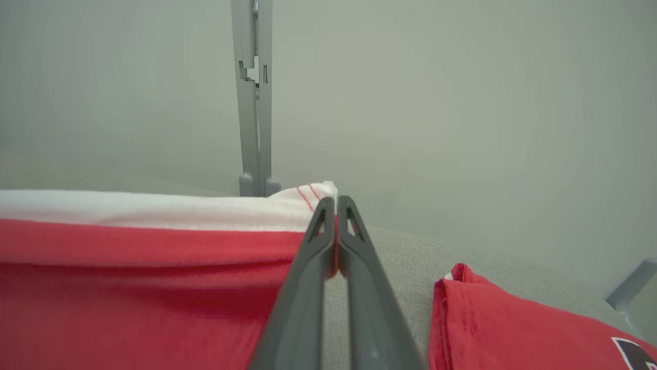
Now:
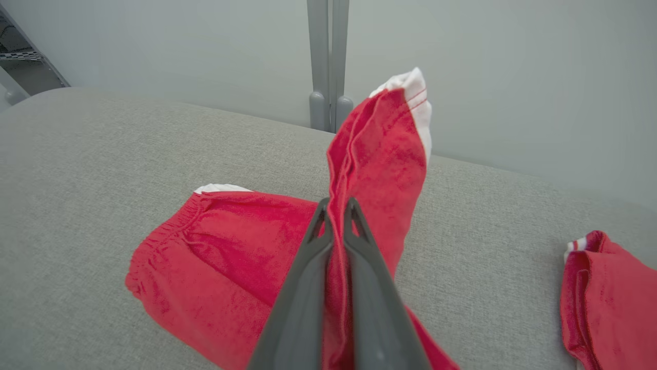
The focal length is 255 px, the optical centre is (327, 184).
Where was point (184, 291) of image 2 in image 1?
out of view
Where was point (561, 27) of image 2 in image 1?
[434, 120]
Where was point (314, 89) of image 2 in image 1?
[244, 171]
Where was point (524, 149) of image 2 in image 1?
[437, 226]
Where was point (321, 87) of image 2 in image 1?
[250, 170]
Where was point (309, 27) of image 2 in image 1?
[240, 120]
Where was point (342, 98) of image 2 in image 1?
[269, 180]
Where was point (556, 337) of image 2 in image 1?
out of view
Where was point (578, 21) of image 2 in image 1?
[445, 115]
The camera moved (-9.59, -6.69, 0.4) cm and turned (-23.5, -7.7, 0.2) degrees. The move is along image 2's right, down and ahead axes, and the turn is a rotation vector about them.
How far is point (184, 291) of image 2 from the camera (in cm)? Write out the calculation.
Same point in image 1: out of view, so can't triangulate
Depth ≈ 17.2 cm
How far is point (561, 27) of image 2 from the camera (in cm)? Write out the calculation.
Same point in image 1: (434, 120)
Lens distortion: too large to triangulate
Depth ≈ 38.2 cm
